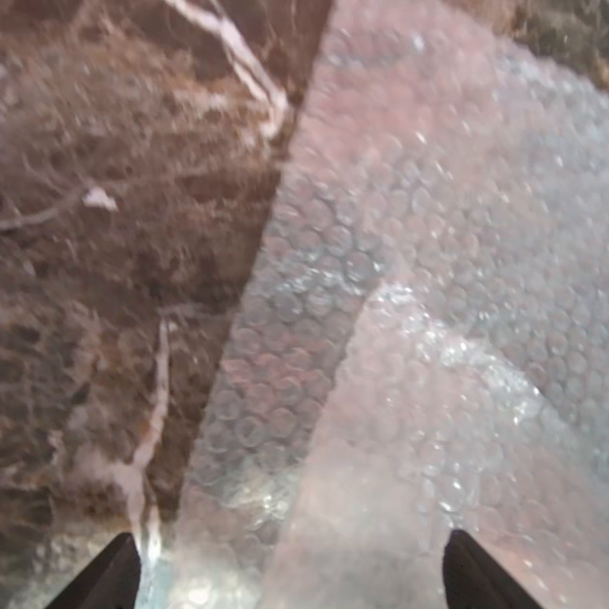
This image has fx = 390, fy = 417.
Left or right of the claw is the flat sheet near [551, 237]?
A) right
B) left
A
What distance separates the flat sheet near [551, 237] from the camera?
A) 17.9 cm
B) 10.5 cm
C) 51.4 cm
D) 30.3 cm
A
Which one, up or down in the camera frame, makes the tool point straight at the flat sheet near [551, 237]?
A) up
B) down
A
